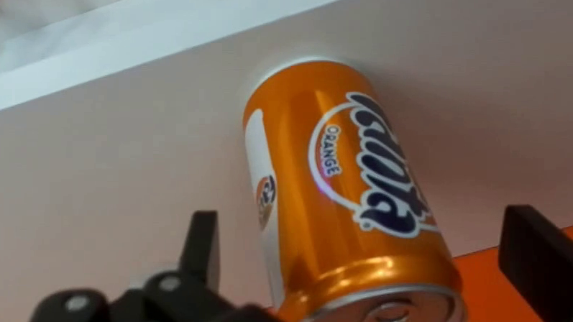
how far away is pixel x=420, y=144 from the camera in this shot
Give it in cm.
I'd say 25.0 cm.
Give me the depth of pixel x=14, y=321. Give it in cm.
Estimated at 29.5 cm.
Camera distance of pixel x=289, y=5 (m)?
Maybe 0.194 m.
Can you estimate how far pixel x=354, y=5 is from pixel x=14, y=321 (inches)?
Estimated: 10.1 in.
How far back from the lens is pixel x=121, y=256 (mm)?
Around 269 mm.
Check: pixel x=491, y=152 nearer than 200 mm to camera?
No.
